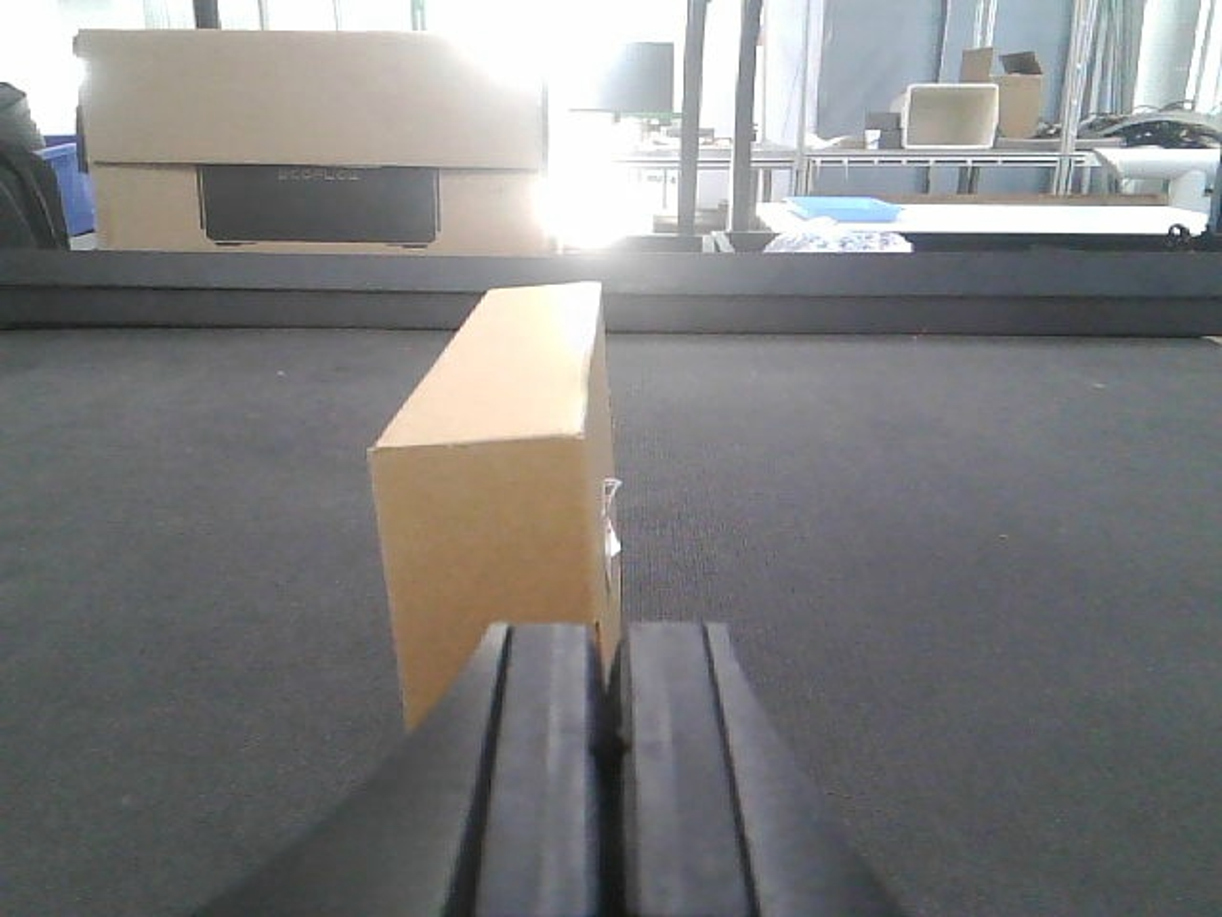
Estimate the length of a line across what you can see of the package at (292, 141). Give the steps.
True size ≈ 45.2 cm
Opposite edges: (85, 138), (543, 145)
Size in pixels = √((543 - 85)² + (145 - 138)²) = 458 px
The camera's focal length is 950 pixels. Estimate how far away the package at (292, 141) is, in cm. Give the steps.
Distance = focal length × true size / size in pixels = 950 × 45.2 / 458 = 93.8 cm
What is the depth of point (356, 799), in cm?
8.2
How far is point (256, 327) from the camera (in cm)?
98.6
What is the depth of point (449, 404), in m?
0.271
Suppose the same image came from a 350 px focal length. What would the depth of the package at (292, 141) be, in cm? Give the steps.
Distance = focal length × true size / size in pixels = 350 × 45.2 / 458 = 34.5 cm
